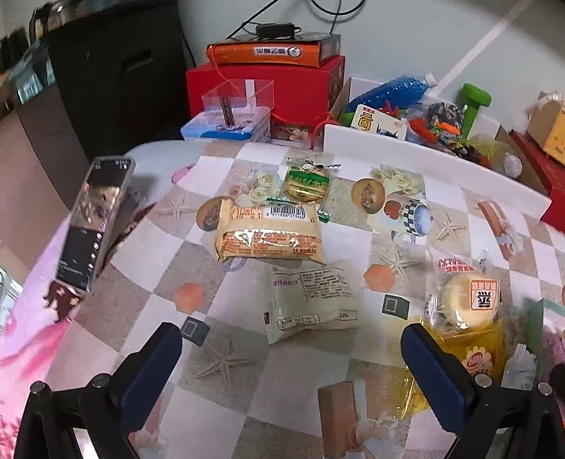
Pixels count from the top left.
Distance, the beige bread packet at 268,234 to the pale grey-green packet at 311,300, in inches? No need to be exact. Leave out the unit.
3
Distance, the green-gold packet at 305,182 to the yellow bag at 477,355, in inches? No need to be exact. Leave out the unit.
9
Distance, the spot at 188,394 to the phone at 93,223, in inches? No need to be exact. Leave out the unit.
8
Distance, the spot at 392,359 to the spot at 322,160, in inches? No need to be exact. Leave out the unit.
10
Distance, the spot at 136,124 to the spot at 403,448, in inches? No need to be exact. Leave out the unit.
24
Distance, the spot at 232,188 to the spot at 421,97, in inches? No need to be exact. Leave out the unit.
18
